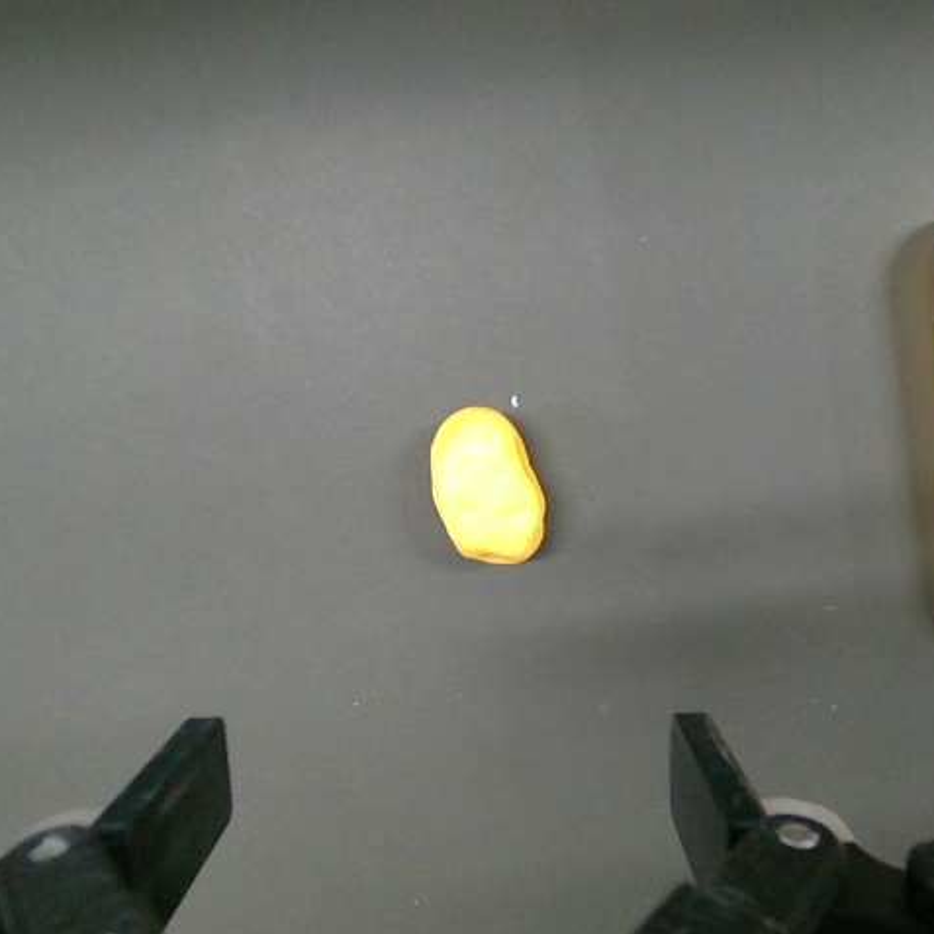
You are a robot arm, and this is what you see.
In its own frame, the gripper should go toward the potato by 0.2 in right and 1.4 in up.
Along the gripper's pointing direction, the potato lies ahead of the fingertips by 10.1 in.
